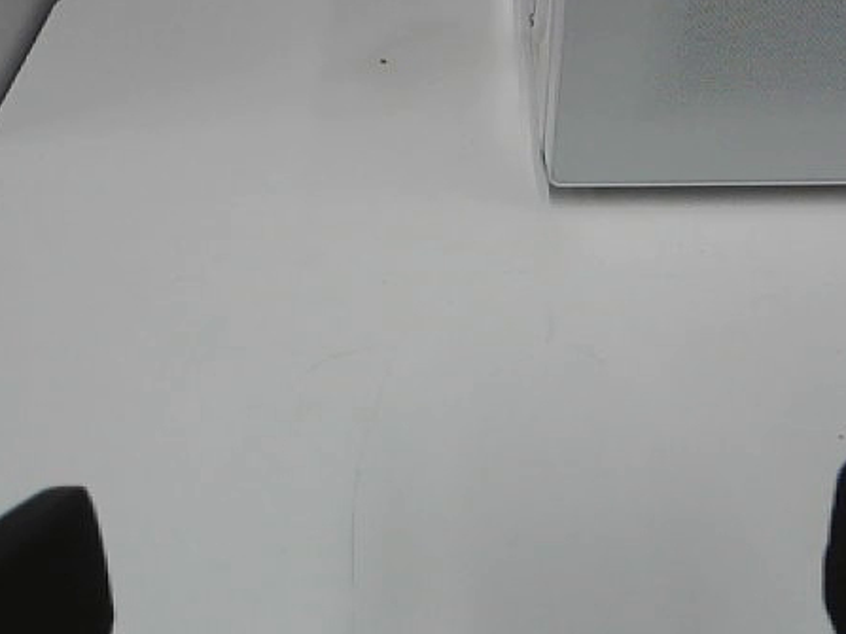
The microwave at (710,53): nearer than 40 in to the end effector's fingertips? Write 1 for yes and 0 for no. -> 1
